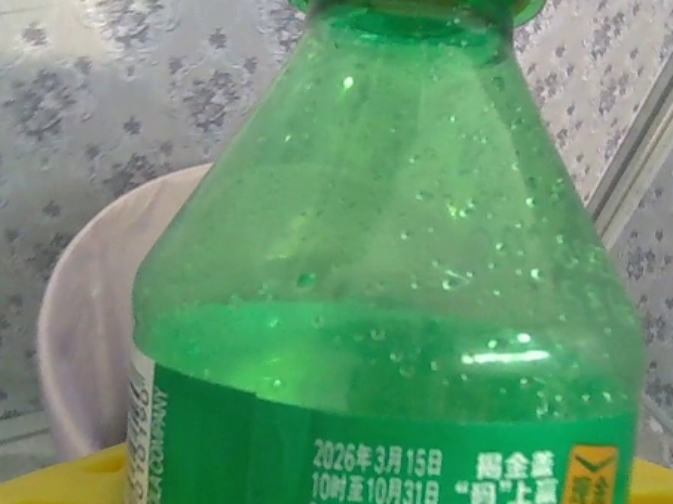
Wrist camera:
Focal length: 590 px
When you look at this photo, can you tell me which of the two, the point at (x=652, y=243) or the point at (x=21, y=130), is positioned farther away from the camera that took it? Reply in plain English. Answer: The point at (x=652, y=243) is deeper.
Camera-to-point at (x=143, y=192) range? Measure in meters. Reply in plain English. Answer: About 0.320 m.
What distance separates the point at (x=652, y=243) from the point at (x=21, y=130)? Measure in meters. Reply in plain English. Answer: ~0.714 m
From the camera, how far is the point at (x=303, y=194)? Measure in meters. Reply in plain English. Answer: Looks like 0.063 m.
